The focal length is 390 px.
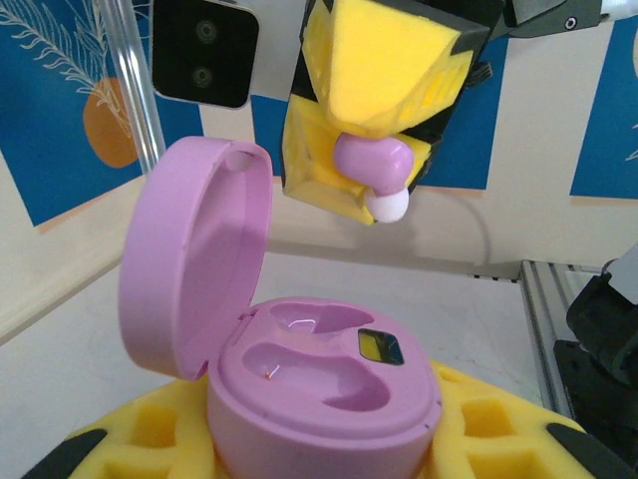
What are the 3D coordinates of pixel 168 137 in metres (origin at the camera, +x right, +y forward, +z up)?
(-0.308, 0.798, 0.208)

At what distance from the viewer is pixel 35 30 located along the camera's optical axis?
0.58 meters

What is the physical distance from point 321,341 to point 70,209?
0.72 m

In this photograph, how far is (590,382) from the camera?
0.39 meters

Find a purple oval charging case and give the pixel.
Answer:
(324, 394)

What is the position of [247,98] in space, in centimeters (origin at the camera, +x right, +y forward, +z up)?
(-3.2, 17.2, 6.2)

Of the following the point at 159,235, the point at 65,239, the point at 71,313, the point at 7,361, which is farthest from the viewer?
the point at 65,239

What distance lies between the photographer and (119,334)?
0.56m

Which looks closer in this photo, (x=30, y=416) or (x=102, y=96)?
(x=30, y=416)

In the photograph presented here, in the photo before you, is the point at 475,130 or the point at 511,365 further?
the point at 475,130

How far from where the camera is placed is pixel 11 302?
0.58 metres

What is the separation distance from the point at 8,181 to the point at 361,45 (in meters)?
0.65

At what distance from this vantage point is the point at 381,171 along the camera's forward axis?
0.313 feet

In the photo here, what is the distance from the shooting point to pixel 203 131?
30.20 inches

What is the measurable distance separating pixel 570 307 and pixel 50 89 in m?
0.77

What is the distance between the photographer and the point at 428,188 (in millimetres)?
680

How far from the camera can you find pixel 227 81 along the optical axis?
165 mm

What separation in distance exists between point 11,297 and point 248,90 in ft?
2.01
